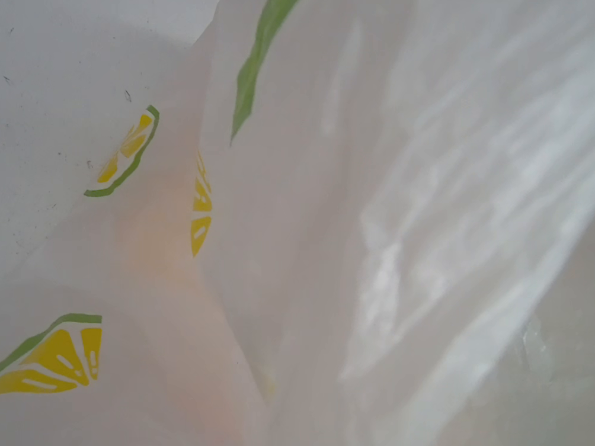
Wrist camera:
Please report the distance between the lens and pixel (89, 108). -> The camera is 0.291 m from pixel (89, 108).
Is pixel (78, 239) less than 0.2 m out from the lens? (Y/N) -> N.
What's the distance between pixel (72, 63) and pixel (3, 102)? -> The distance is about 0.061 m.
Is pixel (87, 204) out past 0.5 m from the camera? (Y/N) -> N.
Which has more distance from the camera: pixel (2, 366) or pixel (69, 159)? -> I'd go with pixel (69, 159).
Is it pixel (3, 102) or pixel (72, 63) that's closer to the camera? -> Going with pixel (3, 102).
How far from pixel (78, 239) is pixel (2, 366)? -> I'd say 0.081 m.
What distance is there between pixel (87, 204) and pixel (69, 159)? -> Looks like 0.035 m.
